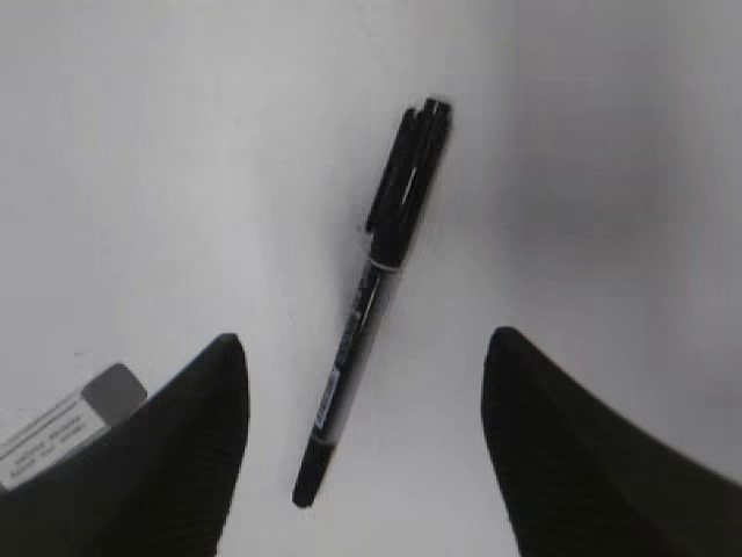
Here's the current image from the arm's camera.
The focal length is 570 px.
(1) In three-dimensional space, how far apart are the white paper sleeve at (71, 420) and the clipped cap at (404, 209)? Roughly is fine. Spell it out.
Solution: five inches
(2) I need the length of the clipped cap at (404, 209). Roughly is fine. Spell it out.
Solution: two inches
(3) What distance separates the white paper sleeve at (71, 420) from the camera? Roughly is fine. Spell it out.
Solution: seven inches
